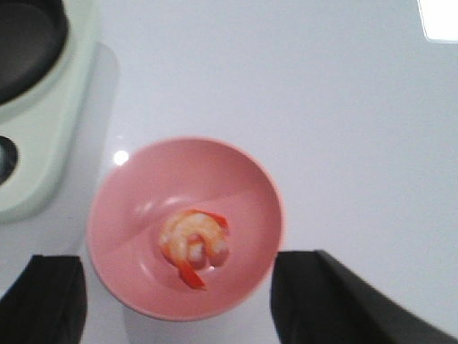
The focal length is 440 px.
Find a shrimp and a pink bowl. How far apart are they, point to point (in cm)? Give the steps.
Shrimp: at (193, 233), depth: about 33.6 cm
Pink bowl: at (175, 174), depth: about 34.1 cm
Offset in the image plane: about 4.8 cm
Depth offset = 34.1 - 33.6 = 0.5 cm
Distance = sqrt(offset in the image plane^2 + depth offset^2) = sqrt(4.8^2 + 0.5^2) = 4.8 cm
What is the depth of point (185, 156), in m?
0.333
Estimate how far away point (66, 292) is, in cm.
9.5
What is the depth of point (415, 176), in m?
0.357
